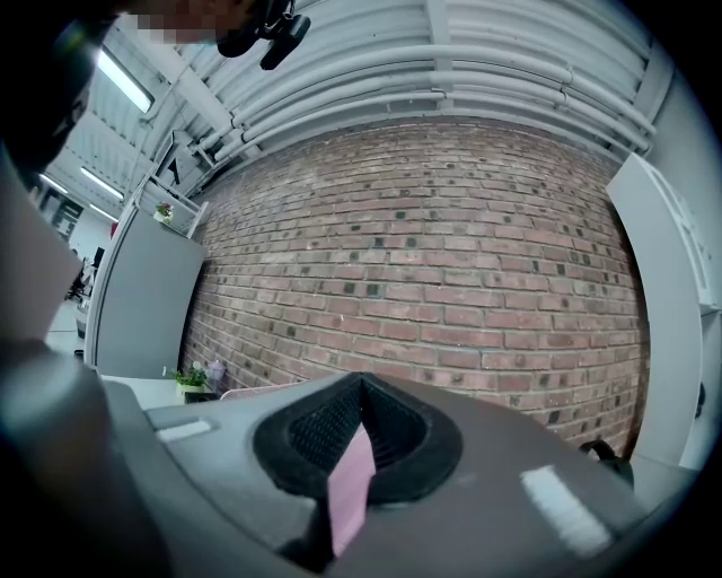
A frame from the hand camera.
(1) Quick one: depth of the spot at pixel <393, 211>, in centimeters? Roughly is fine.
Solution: 60 cm.
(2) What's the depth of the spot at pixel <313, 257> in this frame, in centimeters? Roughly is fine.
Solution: 64 cm.
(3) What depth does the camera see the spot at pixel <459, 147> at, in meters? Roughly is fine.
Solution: 0.63 m.
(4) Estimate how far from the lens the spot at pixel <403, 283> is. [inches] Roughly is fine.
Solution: 20 in.
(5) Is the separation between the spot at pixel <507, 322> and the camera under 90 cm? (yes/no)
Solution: Yes.
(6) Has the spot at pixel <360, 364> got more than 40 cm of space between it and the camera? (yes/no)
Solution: Yes.
